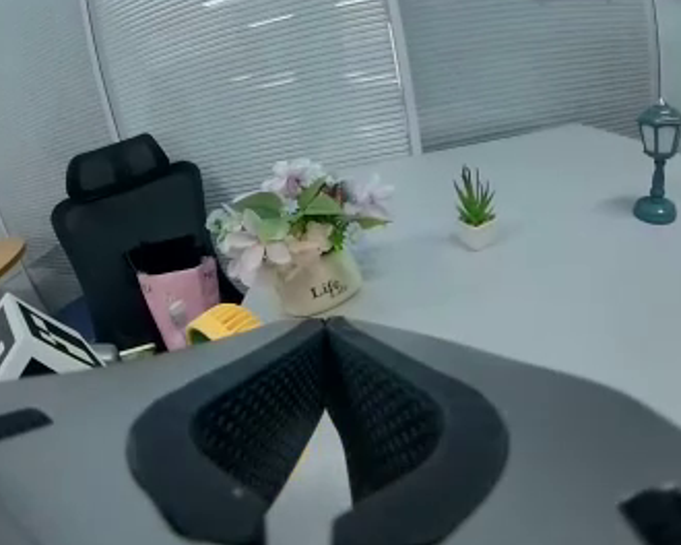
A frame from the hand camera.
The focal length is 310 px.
Question: distance camera the fan near (221, 321)
Measure in centimeters. Number only.
Answer: 21.4

Question: Is the gap between the camera and pixel (203, 219) smaller than 49 cm?
Answer: No.

Question: Which has the lower depth value, pixel (558, 11) or pixel (77, 95)?
Answer: pixel (558, 11)

Question: Is pixel (106, 349) at a shallower depth than pixel (304, 259)?
Answer: Yes.

Question: Could you estimate how far pixel (329, 347) is from the camera? Measure in centimeters. Number only.
Answer: 11.1

Question: Kindly provide the distance between the fan near (221, 321) and pixel (304, 259). Measure in centimeters. Number only.
Answer: 17.2

Question: Work out how far pixel (228, 316) is from the camera's viewpoint. Measure in centimeters. Number only.
Answer: 21.8

